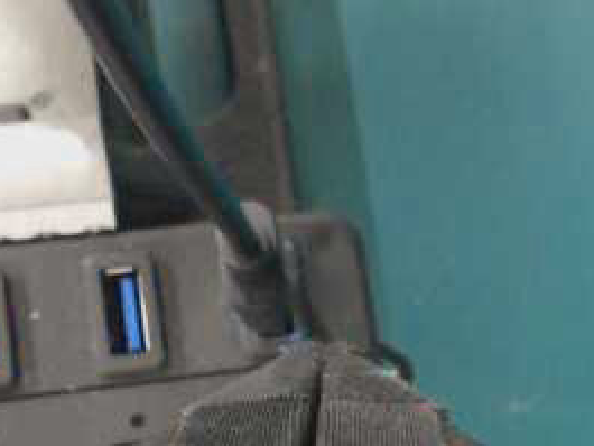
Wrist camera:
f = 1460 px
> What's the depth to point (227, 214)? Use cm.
Estimated at 15.7 centimeters.
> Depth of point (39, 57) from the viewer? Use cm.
Its depth is about 24.5 centimeters.
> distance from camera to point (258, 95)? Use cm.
Estimated at 26.5 centimeters.
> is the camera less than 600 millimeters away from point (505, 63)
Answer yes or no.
Yes.
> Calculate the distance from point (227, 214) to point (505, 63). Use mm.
Around 136 millimeters.
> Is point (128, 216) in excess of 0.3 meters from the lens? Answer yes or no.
No.
